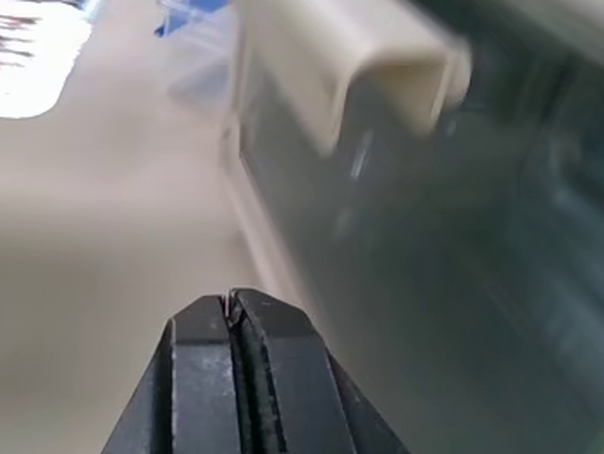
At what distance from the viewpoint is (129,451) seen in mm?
63

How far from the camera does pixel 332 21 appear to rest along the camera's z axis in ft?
0.561

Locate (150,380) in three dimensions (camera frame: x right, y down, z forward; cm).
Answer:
(-1.6, 1.7, 7.1)

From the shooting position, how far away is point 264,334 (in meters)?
0.078

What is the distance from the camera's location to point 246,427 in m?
0.068

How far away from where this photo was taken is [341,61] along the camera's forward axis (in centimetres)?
16.5

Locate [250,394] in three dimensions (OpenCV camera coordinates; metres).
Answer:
(-0.006, 0.018, 0.072)

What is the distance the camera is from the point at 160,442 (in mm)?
64

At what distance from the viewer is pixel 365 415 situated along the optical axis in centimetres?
7.0

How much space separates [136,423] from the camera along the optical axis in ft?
0.217

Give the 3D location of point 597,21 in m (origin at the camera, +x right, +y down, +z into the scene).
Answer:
(0.054, -0.038, 0.137)

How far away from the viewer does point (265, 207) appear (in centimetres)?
32.7
